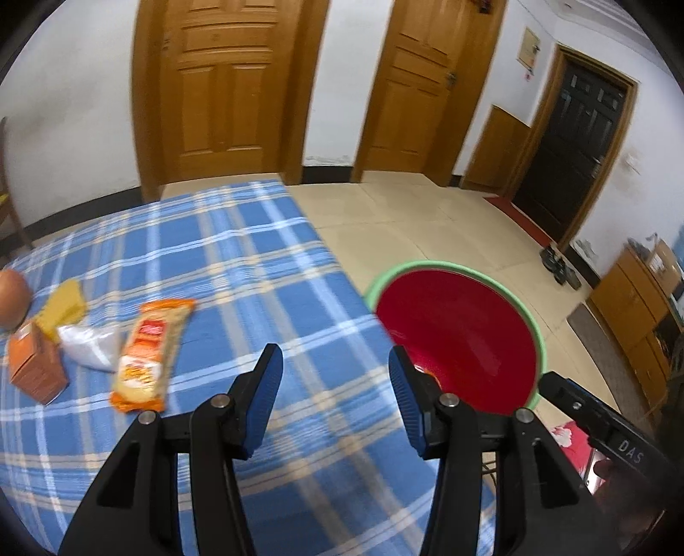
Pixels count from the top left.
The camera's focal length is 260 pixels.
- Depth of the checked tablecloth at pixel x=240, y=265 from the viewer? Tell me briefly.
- Depth: 0.8 feet.
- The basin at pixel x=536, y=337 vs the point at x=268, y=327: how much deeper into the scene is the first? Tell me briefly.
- About 0.2 feet further away.
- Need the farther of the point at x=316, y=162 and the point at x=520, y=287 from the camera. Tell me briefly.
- That's the point at x=316, y=162.
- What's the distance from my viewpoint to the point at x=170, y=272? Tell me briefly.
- The camera is 0.7 feet from the point at x=170, y=272.
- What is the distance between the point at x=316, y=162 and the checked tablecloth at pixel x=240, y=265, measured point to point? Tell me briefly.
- I get 4.8 feet.
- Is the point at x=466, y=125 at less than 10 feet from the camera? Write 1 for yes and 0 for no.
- 1
